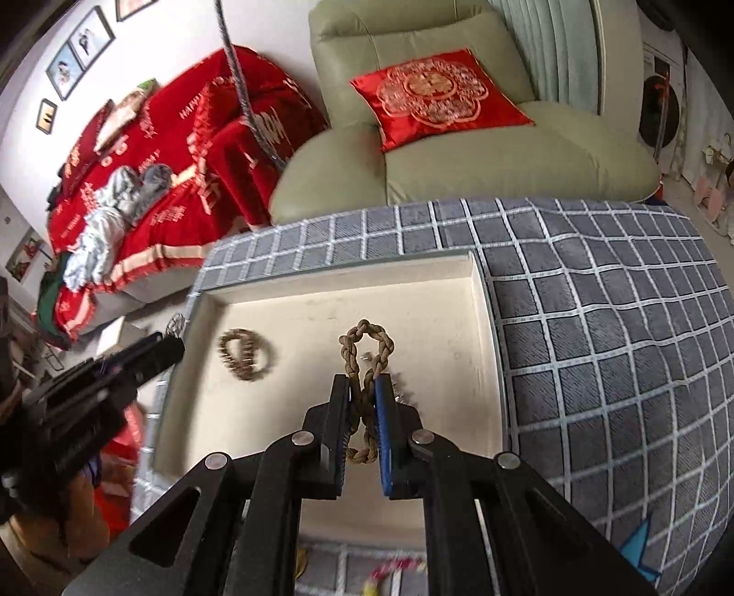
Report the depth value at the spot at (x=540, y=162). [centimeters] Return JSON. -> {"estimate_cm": 42.8}
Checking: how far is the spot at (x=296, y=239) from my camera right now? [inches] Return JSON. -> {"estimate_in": 13.4}
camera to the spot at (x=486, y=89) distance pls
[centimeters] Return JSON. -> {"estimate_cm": 53.0}
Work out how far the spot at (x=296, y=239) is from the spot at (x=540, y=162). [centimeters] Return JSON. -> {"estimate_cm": 50.5}
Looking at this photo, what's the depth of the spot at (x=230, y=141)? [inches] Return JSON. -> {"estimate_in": 23.5}
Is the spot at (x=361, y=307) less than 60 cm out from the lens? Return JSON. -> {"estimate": true}
